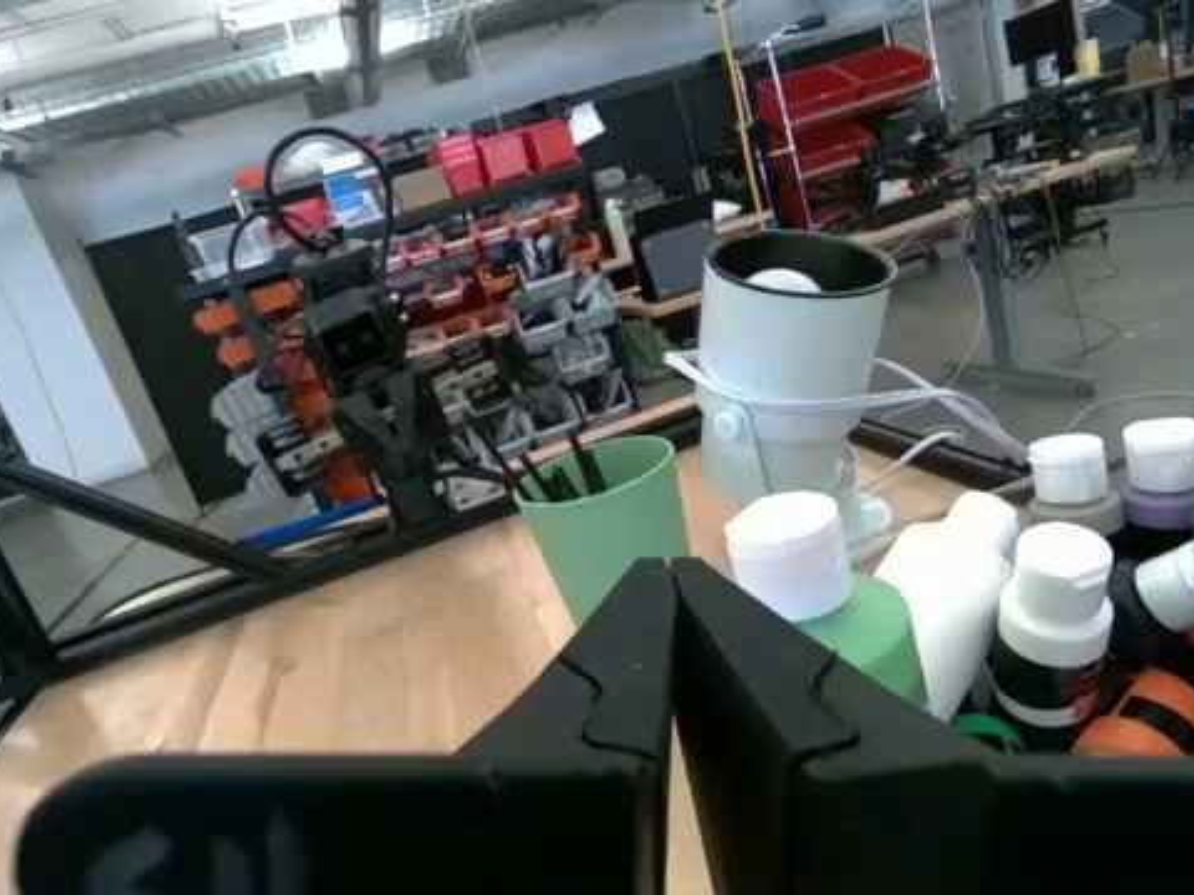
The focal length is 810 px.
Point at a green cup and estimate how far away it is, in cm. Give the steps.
Location: (618, 525)
Edges: (543, 553), (678, 488)
Apparent size = sqrt((678 - 543)^2 + (553 - 488)^2) = 150 px
Actual size ≈ 7.5 cm
Depth = focal length * actual size / apparent size = 810 * 7.5 / 150 = 40.5 cm
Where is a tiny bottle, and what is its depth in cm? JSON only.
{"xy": [1055, 612], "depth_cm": 26.7}
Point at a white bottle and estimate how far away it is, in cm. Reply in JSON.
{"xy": [944, 563], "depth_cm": 30.2}
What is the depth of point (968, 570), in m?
0.294
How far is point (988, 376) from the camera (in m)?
3.155
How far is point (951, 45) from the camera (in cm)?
485.5
